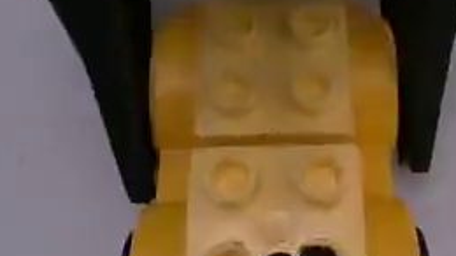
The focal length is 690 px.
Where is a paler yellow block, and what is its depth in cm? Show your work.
Location: (274, 81)
Endpoints: (144, 210), (391, 178)
Apparent size = √((391 - 144)² + (210 - 178)²) = 249 px
Real size ≈ 5.0 cm
Distance = focal length × real size / apparent size = 690 × 5.0 / 249 = 13.9 cm
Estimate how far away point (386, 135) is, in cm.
14.7
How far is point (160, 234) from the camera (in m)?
0.13
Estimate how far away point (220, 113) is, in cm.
13.8
